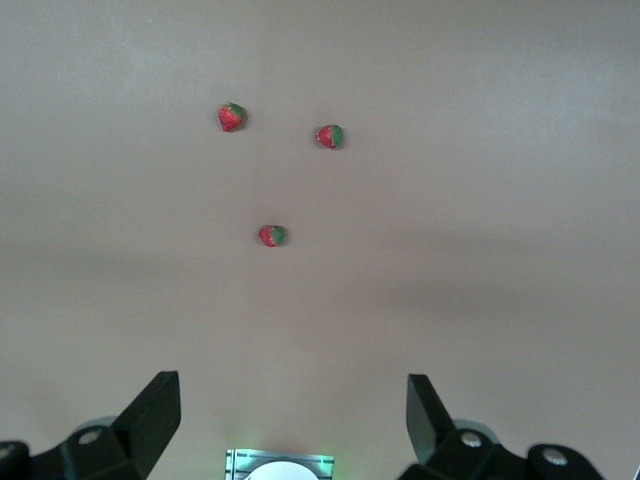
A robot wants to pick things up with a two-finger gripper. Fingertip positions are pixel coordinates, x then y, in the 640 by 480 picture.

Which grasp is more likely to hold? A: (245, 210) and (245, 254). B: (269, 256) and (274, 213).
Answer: B

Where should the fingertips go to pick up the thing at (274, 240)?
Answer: [[271, 219], [272, 250]]

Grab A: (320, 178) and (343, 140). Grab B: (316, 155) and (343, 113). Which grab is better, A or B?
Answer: B

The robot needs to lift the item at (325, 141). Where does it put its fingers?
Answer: [[326, 155], [334, 117]]

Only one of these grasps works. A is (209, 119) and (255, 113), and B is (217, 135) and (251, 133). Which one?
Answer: A

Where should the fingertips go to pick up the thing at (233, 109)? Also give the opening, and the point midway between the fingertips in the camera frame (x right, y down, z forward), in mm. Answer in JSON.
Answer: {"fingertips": [[213, 116], [251, 116]], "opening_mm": 53, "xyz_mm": [-124, -171, 528]}

